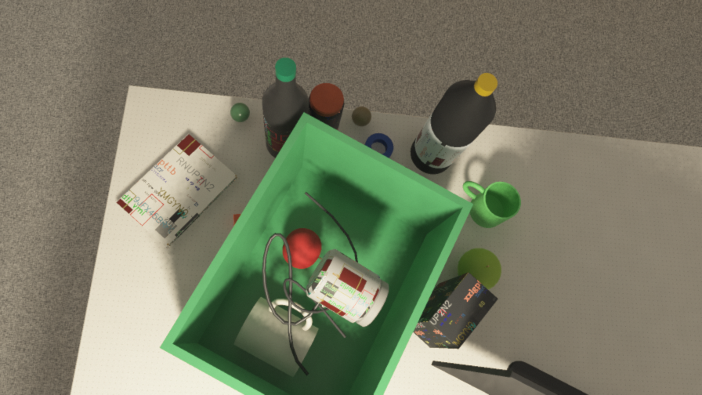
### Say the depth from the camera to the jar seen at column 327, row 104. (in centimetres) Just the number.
92.8

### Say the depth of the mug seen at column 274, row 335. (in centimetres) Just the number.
86.3

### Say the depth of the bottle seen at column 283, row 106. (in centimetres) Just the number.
83.2

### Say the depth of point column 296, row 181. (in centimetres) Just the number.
102.8

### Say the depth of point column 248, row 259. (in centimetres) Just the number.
97.8

